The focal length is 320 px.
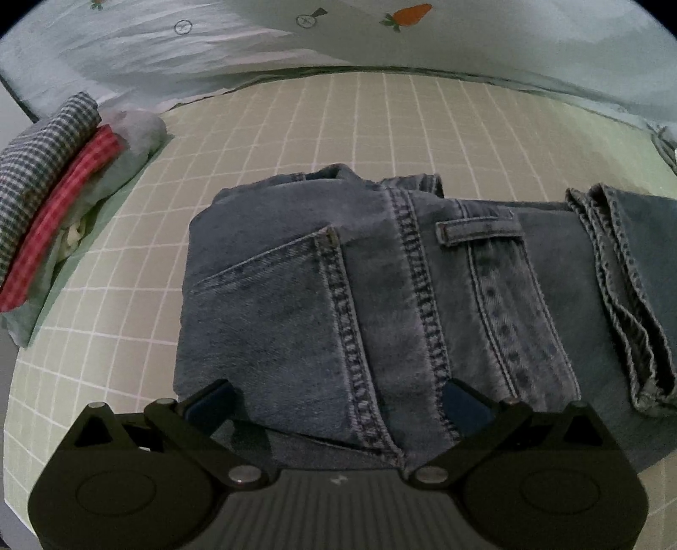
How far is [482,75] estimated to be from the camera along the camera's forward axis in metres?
0.34

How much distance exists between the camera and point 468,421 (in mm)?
112

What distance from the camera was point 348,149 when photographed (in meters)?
0.29

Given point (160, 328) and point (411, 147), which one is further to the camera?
point (411, 147)

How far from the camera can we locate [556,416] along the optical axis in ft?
0.26

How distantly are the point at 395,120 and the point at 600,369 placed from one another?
31.5 cm

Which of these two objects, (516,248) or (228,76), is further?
(228,76)

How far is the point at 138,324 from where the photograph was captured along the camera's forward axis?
0.732ft

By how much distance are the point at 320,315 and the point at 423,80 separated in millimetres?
400

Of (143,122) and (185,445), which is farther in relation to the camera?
(143,122)

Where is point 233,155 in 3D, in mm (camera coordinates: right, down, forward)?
(-119, -168, 305)

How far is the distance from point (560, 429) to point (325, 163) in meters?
0.29

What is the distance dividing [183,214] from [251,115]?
176mm

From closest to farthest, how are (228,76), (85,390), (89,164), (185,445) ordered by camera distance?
(185,445) < (85,390) < (89,164) < (228,76)

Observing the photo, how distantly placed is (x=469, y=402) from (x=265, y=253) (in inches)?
4.65

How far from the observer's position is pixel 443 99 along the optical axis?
0.33 meters

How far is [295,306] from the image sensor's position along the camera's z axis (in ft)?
0.51

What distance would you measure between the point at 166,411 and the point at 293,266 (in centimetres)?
9.3

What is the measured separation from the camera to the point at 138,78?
13.42 inches

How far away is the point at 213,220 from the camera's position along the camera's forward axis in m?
0.17

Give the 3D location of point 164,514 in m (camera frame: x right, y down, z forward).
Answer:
(-0.033, 0.038, 0.043)

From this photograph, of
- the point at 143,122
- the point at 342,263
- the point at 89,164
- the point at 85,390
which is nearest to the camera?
the point at 342,263

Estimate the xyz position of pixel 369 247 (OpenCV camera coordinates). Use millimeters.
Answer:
(13, -30, 152)
